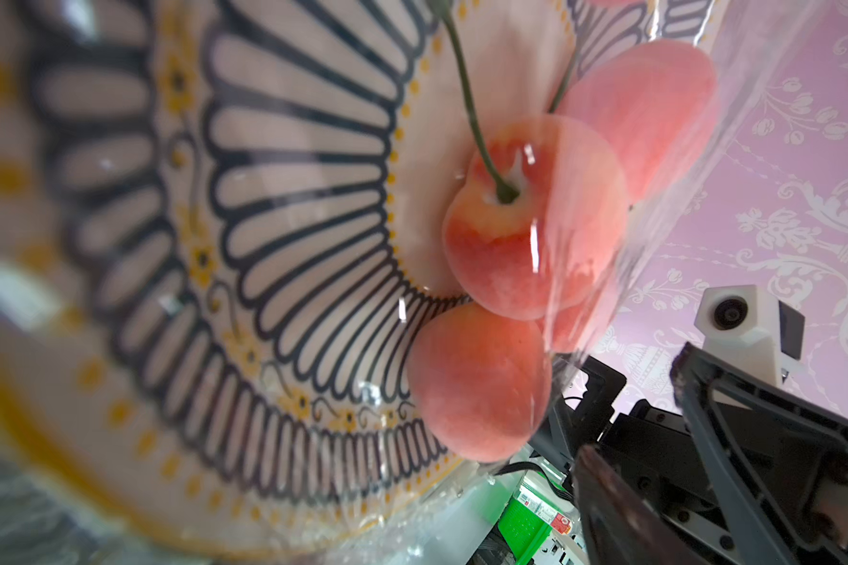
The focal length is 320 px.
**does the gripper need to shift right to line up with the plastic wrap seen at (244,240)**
No

